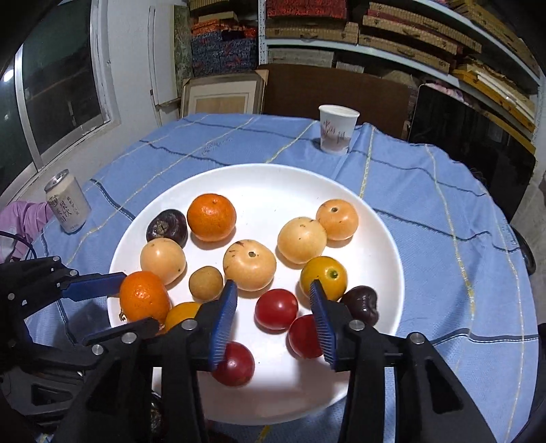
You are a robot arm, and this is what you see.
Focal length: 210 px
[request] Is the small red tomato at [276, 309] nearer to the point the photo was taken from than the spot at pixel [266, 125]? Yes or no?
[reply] Yes.
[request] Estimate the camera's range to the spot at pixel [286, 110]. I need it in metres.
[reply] Its depth is about 1.098 m.
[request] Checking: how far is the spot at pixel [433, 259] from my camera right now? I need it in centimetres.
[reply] That's 19.5 cm.
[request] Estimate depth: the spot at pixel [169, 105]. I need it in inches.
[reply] It's about 46.9 in away.
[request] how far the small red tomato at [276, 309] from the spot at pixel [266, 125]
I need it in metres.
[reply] I'd say 0.451 m.
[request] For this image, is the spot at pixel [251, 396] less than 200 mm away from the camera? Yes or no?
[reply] Yes.
